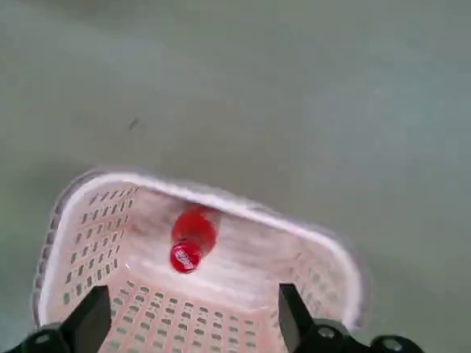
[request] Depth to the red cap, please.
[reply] The camera sees the red cap at a depth of 36.0 centimeters.
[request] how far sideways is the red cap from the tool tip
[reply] Seen from the wrist camera, the red cap is offset from the fingertips by 1.5 centimeters left.
